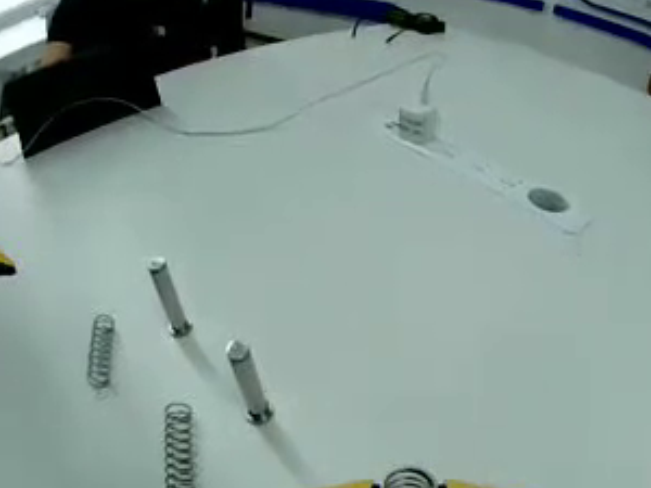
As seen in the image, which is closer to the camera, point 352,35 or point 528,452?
point 528,452

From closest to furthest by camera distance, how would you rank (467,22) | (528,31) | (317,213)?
1. (317,213)
2. (528,31)
3. (467,22)

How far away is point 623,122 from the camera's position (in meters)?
0.574

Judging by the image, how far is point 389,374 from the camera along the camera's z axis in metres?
0.259

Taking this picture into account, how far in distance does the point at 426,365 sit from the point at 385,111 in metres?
0.392

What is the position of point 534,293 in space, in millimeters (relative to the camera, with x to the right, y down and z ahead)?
(149, 35, 302)

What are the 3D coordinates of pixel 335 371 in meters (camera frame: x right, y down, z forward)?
(0.004, 0.075, 0.262)

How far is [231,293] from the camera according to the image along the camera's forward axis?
31.9 centimetres

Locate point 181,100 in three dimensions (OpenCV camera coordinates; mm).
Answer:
(-223, -214, 644)

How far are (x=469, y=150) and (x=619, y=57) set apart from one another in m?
1.766

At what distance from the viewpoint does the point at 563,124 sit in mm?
551

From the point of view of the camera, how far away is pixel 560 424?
21.9 centimetres

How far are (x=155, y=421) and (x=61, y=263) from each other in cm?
19.8

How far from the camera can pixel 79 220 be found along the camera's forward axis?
1.346 ft

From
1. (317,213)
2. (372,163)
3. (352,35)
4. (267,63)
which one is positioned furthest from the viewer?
(352,35)

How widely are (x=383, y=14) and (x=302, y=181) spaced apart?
2689 mm

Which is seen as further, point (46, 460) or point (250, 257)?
point (250, 257)

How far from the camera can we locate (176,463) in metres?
0.218

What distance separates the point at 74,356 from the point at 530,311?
1.046 ft

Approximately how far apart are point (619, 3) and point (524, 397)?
80.53 inches

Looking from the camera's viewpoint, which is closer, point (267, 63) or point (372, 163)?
point (372, 163)

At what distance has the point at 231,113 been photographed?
1.920ft

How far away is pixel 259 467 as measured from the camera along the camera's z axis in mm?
216
